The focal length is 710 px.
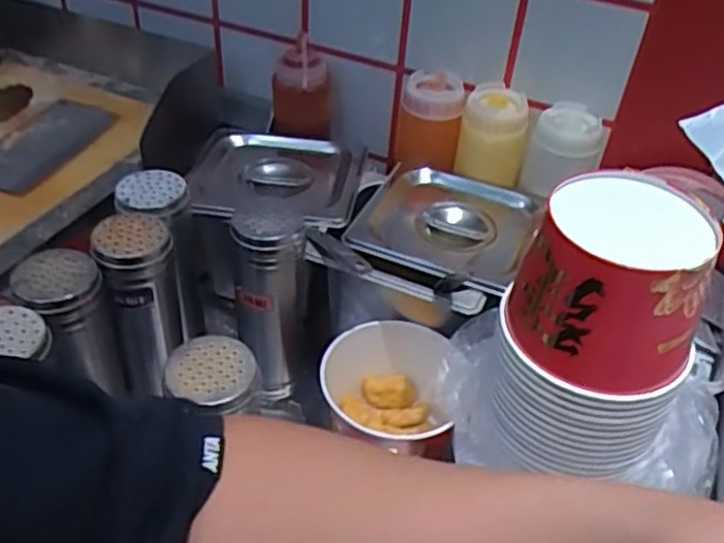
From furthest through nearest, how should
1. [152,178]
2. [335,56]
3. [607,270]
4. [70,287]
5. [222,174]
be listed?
1. [335,56]
2. [222,174]
3. [152,178]
4. [70,287]
5. [607,270]

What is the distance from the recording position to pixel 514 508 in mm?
238

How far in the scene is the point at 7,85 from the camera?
2.728 feet

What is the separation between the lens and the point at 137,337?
598 mm

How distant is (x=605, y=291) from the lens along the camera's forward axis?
0.410 m

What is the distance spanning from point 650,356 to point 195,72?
607 mm

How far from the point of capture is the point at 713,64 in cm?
66.0

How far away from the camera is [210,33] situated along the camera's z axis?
34.02 inches

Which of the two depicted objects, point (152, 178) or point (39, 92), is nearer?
point (152, 178)

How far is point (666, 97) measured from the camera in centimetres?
69.3

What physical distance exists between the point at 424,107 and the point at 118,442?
1.779 feet

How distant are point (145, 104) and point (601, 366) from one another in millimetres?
687

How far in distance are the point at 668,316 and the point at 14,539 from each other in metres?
0.350

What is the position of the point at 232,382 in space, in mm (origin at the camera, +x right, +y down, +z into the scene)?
(-85, 73, 466)

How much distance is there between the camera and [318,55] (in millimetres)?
794

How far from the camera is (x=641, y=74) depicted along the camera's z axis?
0.684 m

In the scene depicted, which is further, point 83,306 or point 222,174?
point 222,174

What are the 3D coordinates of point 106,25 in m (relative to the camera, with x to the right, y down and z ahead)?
(-0.314, -0.302, 0.872)

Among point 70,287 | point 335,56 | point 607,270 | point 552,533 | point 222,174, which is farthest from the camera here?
point 335,56

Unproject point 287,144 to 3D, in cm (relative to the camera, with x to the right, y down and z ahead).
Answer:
(-8.4, -14.2, 79.5)

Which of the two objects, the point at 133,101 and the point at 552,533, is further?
the point at 133,101

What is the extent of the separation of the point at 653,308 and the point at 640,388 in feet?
0.218

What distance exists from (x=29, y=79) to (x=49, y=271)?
0.433 m
